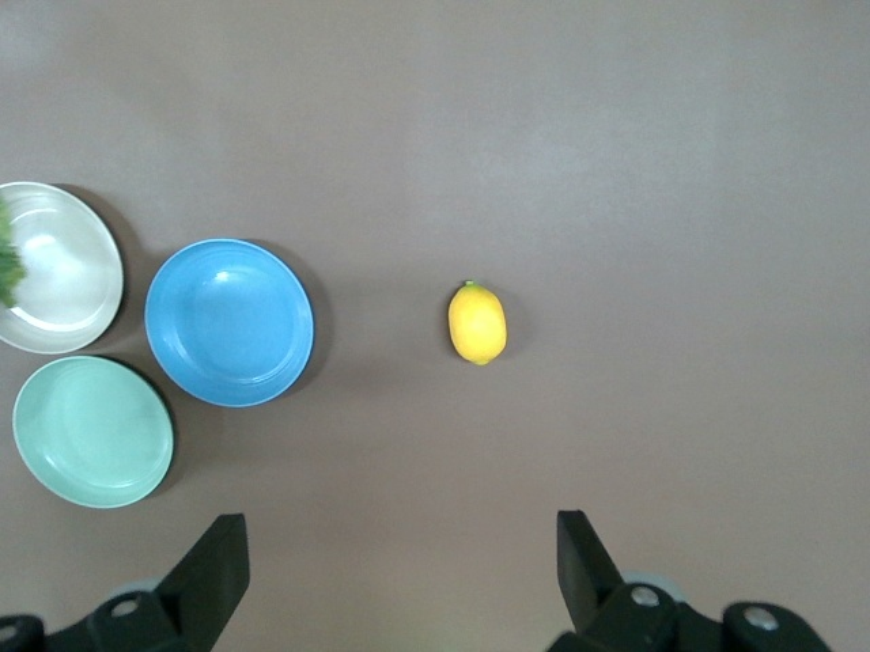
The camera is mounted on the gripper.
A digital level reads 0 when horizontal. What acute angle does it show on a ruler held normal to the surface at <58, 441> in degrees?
74
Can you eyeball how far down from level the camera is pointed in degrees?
79
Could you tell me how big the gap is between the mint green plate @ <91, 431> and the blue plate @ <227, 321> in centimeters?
3.6
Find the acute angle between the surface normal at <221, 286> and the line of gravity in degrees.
1
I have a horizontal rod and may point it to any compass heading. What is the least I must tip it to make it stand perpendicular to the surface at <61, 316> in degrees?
89
